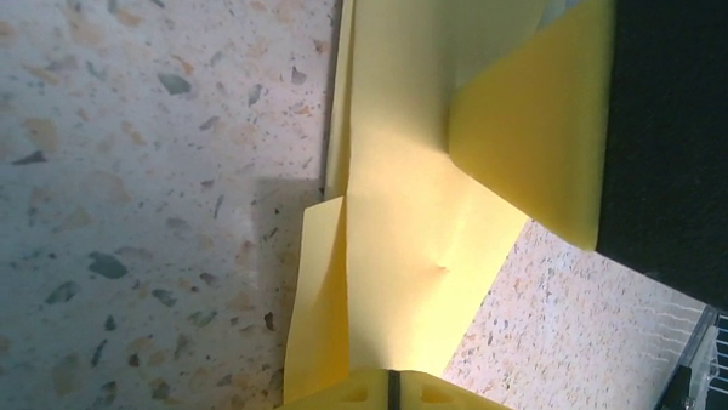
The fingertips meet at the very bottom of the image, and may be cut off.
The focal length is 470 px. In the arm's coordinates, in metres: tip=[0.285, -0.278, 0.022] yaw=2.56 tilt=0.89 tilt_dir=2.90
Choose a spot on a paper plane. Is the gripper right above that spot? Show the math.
Paper plane: pixel (401, 199)
Going straight down, the gripper lands at: (353, 374)
Offset right in the image ≈ 0.012 m
Offset up in the image ≈ 0.036 m
Image right, in the arm's axes = (cos(yaw), sin(yaw)) = (cos(2.56), sin(2.56)) = (-0.836, 0.549)
Image up, in the arm's axes = (-sin(yaw), cos(yaw)) = (-0.549, -0.836)
Move = offset right × image right + offset up × image up = 0.012 × (-0.836, 0.549) + 0.036 × (-0.549, -0.836) = (-0.030, -0.024) m
Target = tip + move = (0.285, -0.278) + (-0.030, -0.024) = (0.255, -0.302) m
Length of the move = √((-0.030)² + (-0.024)²) = 0.038 m
Lined up (within 0.02 m)? 0.038 ≥ 0.02, so no
